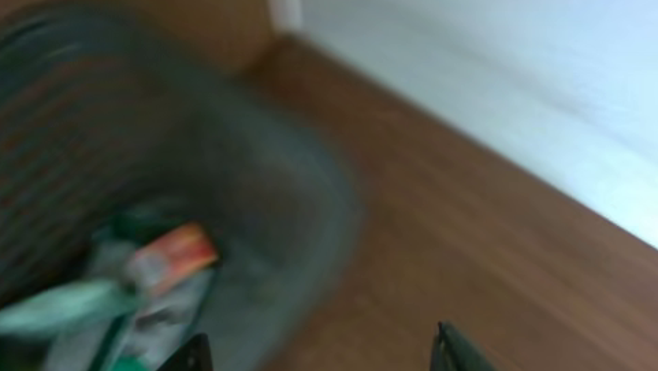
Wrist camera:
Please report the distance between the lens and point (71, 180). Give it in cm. 40.3
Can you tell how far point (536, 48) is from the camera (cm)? 46.8
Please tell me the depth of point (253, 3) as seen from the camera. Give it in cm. 61.3
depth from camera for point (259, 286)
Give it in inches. 18.8
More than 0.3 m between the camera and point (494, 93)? Yes
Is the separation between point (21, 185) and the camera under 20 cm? No
